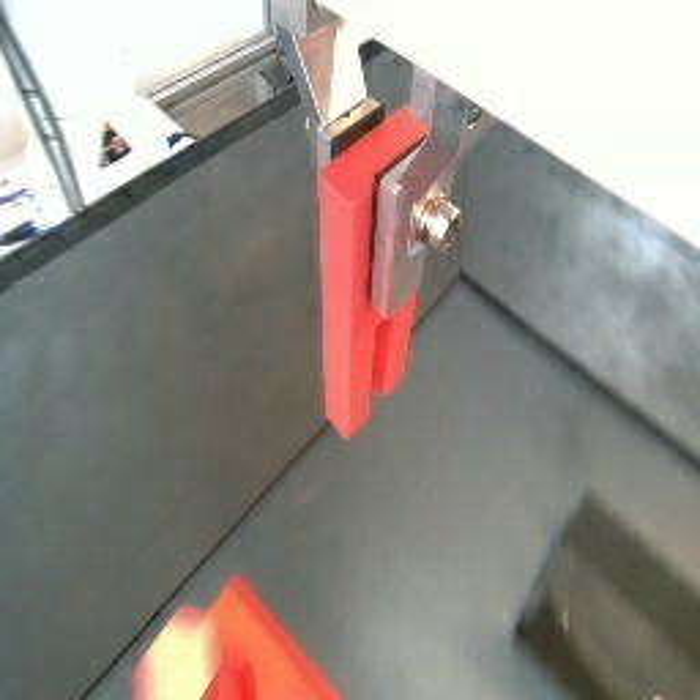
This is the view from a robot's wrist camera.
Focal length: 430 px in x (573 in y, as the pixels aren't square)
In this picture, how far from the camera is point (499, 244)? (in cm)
50.5

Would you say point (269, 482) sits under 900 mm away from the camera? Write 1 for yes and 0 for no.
1

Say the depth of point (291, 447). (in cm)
40.1

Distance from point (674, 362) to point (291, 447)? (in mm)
380

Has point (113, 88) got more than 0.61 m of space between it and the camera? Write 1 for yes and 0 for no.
0

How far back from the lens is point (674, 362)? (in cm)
41.8

